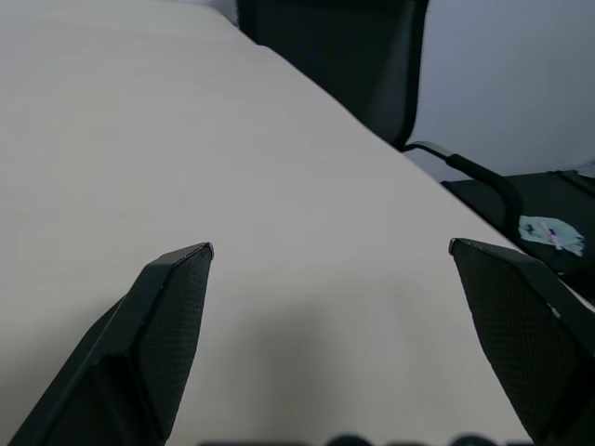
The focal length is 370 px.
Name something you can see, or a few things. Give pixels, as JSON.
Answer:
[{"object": "dark chair", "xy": [344, 56]}]

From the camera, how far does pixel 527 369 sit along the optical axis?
0.071 metres

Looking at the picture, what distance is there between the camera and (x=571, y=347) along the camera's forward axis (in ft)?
0.198

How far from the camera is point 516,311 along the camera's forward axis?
2.93 inches

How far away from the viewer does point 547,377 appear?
0.216ft

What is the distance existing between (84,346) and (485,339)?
3.34 inches

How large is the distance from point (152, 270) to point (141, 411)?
26 mm

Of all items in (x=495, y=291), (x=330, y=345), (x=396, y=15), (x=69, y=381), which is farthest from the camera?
(x=396, y=15)

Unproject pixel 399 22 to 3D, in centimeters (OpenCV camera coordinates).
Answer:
(23.7, -44.3, 80.7)

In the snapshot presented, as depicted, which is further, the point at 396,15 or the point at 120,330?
the point at 396,15

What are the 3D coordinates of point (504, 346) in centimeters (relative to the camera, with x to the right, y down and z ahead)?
(4.6, 2.7, 7.9)

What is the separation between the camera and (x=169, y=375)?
7.3 cm

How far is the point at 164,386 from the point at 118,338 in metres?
0.016

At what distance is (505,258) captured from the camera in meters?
0.078

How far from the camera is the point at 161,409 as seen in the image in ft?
0.224

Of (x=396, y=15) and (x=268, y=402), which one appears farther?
(x=396, y=15)

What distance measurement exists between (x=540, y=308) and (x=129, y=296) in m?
0.076

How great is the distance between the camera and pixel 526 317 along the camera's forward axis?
71mm
